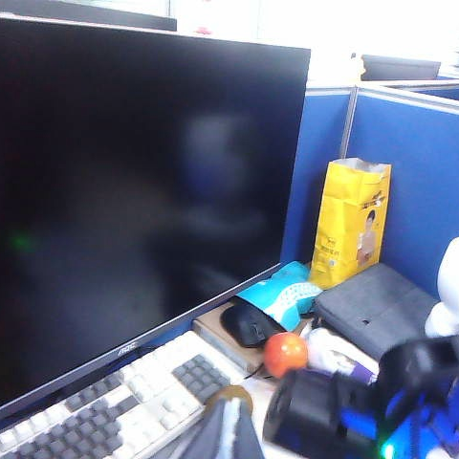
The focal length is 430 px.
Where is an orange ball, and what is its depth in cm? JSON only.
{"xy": [285, 348], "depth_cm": 71.5}
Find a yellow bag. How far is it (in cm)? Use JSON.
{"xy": [357, 184], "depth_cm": 86.0}
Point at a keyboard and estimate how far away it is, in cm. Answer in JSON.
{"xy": [127, 415], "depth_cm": 60.1}
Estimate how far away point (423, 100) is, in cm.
88.5
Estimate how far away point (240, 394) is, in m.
0.636
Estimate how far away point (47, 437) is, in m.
0.548
